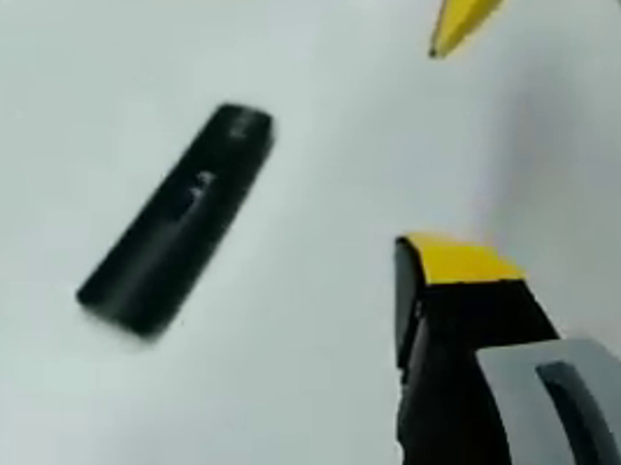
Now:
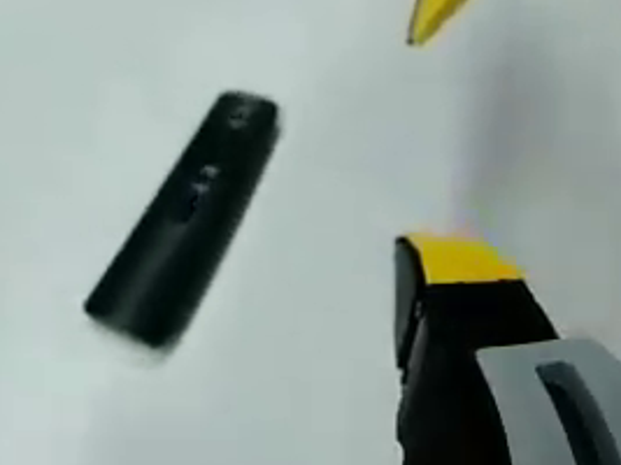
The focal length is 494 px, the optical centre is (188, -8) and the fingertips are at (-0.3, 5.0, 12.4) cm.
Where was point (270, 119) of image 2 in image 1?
[265, 130]
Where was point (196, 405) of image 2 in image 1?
[188, 400]
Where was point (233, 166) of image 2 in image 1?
[228, 172]
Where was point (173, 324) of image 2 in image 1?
[162, 313]
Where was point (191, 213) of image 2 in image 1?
[185, 215]
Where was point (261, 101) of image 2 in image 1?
[257, 112]
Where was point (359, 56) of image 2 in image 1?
[371, 70]
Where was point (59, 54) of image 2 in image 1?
[70, 63]
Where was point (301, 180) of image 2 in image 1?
[295, 187]
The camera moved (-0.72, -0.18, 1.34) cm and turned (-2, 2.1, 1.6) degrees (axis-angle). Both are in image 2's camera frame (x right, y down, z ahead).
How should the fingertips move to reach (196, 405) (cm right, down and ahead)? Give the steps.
Match in image 1: (188, 400)
Lens distortion: too large to triangulate
Depth by eye ~ 13.6 cm
Right of the camera ~ 0.3 cm
Down from the camera ~ 15.4 cm
Offset = (right, down, depth) - fingertips = (0.3, 15.4, 13.6) - (-0.3, 5.0, 12.4) = (0.6, 10.4, 1.2) cm
Between the fingers? no
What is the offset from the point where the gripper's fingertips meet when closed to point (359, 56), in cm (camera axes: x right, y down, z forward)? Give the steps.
Match in image 1: (371, 70)
Lens distortion: small
Corrected for the turn = (371, 70) rotated by (2, -2.1, -1.6) degrees = (352, 47)
Shift in y = 47 - 56 = -9 px, too small to triangulate
Depth by eye ~ 31.6 cm
Right of the camera ~ 11.5 cm
Down from the camera ~ 4.3 cm
Offset = (right, down, depth) - fingertips = (11.5, 4.3, 31.6) - (-0.3, 5.0, 12.4) = (11.8, -0.7, 19.2) cm
Between the fingers? no
